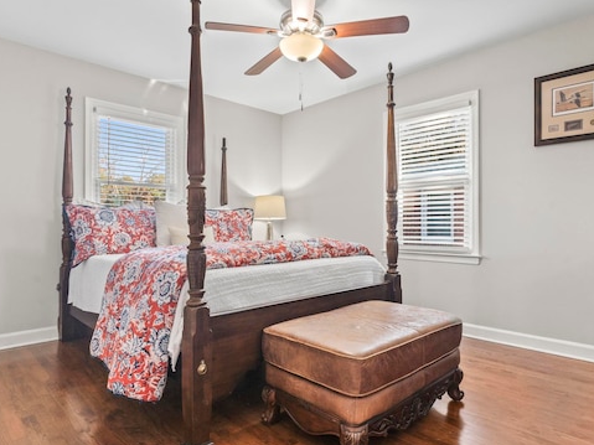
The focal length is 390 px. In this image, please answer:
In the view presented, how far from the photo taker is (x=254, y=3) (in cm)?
260

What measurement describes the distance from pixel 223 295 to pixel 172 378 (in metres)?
0.79

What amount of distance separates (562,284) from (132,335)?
2.99 metres

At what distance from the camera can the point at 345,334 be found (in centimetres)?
179

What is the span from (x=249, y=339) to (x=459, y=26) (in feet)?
8.92

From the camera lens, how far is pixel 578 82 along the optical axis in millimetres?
2838

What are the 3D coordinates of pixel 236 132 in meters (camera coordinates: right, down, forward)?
(-0.75, -1.12, 4.82)

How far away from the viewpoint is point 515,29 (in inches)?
118

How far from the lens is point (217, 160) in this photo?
4.64 m

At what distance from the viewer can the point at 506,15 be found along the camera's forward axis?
9.13 ft

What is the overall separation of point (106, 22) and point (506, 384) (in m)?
3.71

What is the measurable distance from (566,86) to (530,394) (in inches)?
87.2

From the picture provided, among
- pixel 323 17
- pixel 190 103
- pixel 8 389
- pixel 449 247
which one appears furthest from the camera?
pixel 449 247

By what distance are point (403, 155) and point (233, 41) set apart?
1.95 meters

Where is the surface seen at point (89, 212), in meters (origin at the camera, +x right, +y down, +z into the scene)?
(-1.65, -0.08, 3.12)

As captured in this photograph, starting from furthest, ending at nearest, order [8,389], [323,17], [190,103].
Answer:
[323,17], [8,389], [190,103]

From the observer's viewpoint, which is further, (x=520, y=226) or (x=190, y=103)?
(x=520, y=226)

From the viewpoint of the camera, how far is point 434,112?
145 inches

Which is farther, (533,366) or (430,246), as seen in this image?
(430,246)

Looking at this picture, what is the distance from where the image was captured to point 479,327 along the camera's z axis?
11.1 ft

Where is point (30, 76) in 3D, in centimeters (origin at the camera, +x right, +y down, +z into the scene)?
(-224, -123, 328)

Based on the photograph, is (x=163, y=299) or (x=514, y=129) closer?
(x=163, y=299)

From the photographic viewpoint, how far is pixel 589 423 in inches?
76.3
